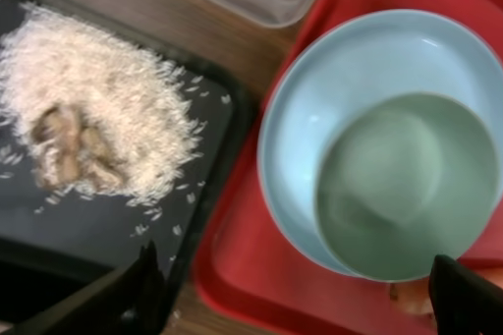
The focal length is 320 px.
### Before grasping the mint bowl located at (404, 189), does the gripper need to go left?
Nope

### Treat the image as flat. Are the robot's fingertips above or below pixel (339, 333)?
In the image, the robot's fingertips are above pixel (339, 333).

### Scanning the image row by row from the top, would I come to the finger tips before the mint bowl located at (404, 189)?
Nope.

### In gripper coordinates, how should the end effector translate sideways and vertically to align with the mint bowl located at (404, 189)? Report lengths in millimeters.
Go 81 mm right and 53 mm down.

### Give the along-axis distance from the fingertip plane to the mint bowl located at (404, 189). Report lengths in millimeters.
Around 134 mm to go.

